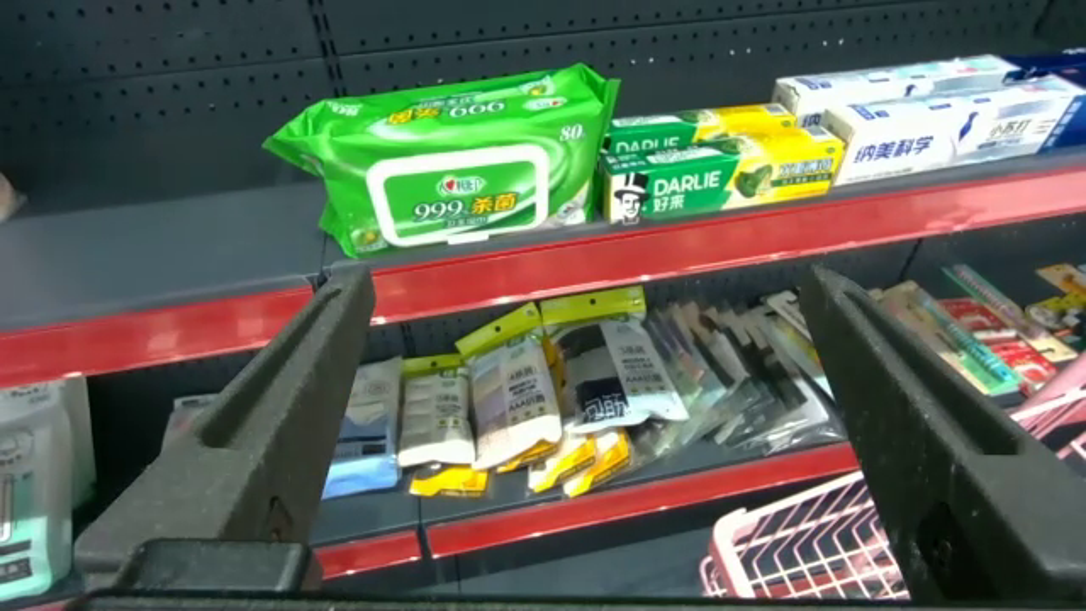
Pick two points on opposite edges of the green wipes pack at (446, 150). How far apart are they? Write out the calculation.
Real size ≈ 10.5 cm
Endpoints: (437, 86), (459, 241)
Apparent size = sqrt((459 - 437)^2 + (241 - 86)^2) = 157 px
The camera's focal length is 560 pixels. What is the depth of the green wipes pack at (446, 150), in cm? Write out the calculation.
Distance = focal length * real size / apparent size = 560 * 10.5 / 157 = 37.5 cm
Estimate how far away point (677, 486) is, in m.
0.910
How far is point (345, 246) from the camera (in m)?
0.405
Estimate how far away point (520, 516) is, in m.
0.812
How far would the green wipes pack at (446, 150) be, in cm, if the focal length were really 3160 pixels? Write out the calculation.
Distance = focal length * real size / apparent size = 3160 * 10.5 / 157 = 211.3 cm
